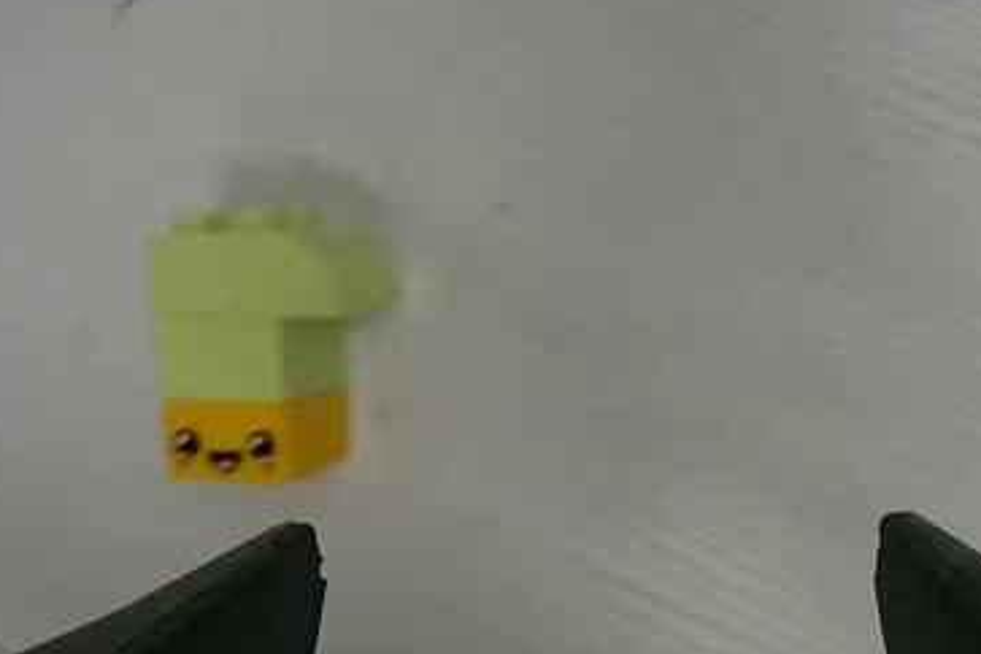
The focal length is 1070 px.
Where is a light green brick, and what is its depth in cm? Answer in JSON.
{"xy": [217, 358], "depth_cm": 23.8}
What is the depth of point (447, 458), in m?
0.265
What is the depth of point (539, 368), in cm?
25.8
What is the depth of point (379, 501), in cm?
27.0
